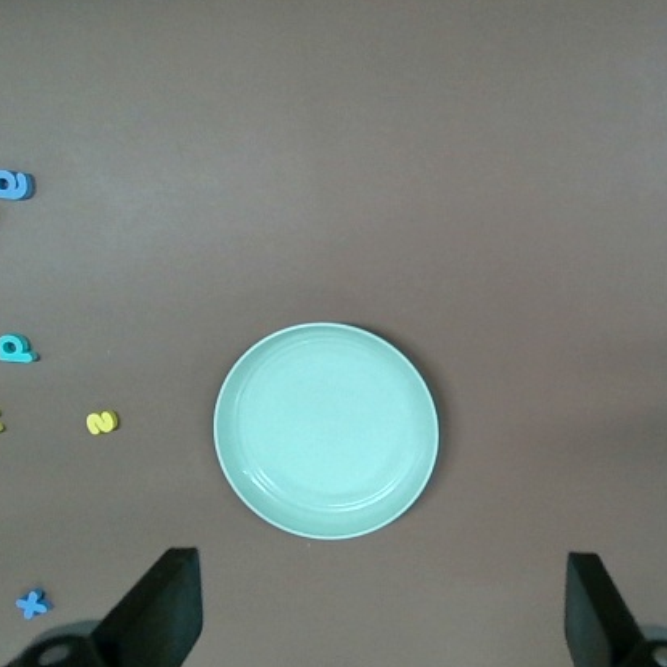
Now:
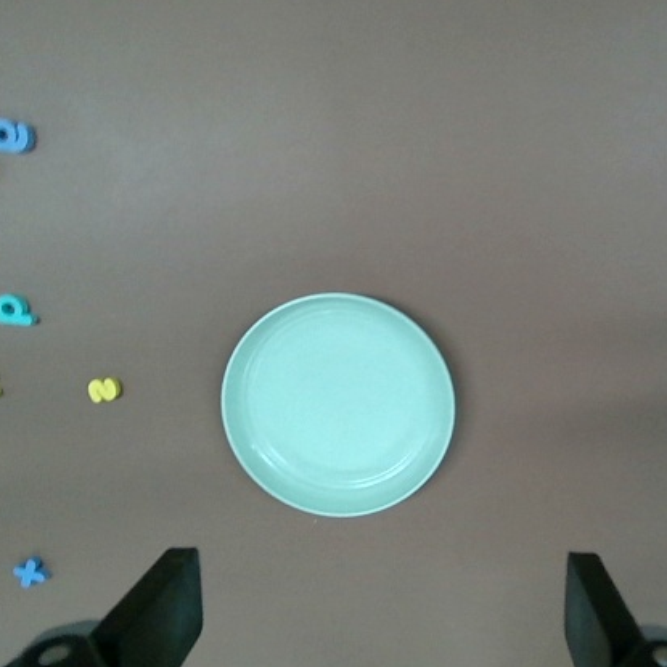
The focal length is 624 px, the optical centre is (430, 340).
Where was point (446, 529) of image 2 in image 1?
[435, 549]
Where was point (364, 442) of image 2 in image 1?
[352, 466]
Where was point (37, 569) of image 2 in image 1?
[39, 601]
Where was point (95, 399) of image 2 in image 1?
[93, 431]
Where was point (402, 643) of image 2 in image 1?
[397, 664]
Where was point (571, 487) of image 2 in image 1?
[556, 505]
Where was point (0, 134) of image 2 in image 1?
[1, 183]
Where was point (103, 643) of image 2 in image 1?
on the gripper
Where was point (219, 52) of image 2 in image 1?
[205, 99]
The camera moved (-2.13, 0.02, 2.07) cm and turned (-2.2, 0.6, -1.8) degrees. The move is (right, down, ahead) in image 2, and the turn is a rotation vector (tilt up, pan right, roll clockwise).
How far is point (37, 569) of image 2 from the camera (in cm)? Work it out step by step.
Same point in image 1: (39, 601)
Lens distortion: small
With the camera's turn undone = (39, 601) rotated by (2.2, -0.6, 1.8) degrees = (28, 563)
Disparity in x = 28 - 37 = -9 px, too small to triangulate
Depth by eye ~ 58.7 cm
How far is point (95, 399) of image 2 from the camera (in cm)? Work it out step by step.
Same point in image 1: (93, 431)
Lens distortion: small
With the camera's turn undone = (93, 431) rotated by (2.2, -0.6, 1.8) degrees = (84, 396)
Disparity in x = 84 - 95 = -11 px
Pixels from centre = 84 - 430 = -346 px
Depth = (focal length * move right - pixels from centre * move ahead) / disparity = (624 * (-2.13) - (-346) * 2.07) / (-11) = (-1329.12 - (-716.22)) / (-11) = -612.9 / (-11) = 55.7 cm
